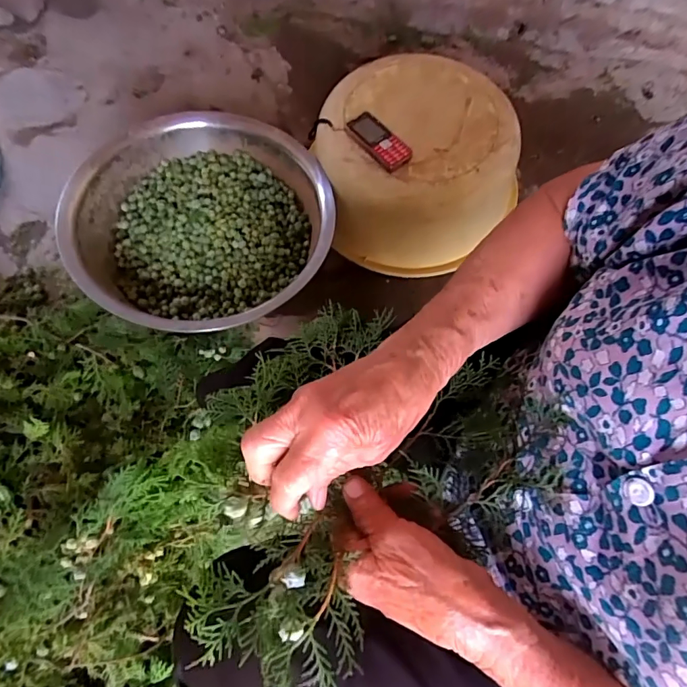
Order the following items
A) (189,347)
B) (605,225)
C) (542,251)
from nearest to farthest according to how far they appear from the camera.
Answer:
(605,225) < (542,251) < (189,347)

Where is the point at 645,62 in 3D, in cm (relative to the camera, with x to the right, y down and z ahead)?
(66.5, -61.9, 100.8)

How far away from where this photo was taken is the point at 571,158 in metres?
1.01

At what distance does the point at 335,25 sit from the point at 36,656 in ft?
4.30

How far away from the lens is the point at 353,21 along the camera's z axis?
3.620ft

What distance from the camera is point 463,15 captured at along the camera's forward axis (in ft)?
3.38

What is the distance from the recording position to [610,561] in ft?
0.79

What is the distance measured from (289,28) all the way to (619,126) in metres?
0.81

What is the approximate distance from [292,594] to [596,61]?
124.0 cm

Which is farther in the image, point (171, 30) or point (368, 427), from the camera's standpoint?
point (171, 30)

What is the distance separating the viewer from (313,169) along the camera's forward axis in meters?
0.83

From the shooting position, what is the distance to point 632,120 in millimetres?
1005

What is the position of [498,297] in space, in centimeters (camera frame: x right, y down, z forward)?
(10.9, -3.2, 32.2)

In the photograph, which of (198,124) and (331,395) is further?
(198,124)

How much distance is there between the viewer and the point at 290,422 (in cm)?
26.3

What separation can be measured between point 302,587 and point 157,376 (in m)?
0.59

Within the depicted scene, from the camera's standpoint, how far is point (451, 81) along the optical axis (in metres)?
0.82

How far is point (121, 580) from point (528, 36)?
1.31m

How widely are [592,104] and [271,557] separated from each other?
45.16 inches

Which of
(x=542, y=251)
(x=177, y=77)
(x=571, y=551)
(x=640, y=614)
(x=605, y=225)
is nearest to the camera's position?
(x=640, y=614)

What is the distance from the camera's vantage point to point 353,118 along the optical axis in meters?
0.82

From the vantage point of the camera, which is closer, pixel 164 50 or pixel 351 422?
pixel 351 422

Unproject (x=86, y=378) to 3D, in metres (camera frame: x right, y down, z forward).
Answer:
(-0.406, 0.055, 0.719)
